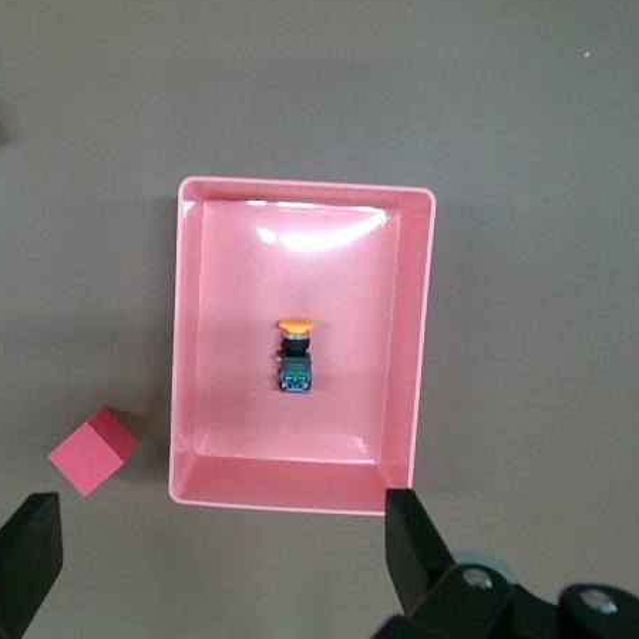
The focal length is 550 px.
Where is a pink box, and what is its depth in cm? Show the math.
Location: (100, 446)
Opposite edges: (67, 476), (123, 425)
Span in pixels = sqrt((123 - 67)**2 + (476 - 425)**2) = 76 px
True span ~ 8.0 cm
Distance from the camera = focal length * true span / span in pixels = 550 * 8.0 / 76 = 57.9 cm
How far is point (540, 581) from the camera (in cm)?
64.8
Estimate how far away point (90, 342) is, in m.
0.636
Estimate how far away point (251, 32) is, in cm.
59.4
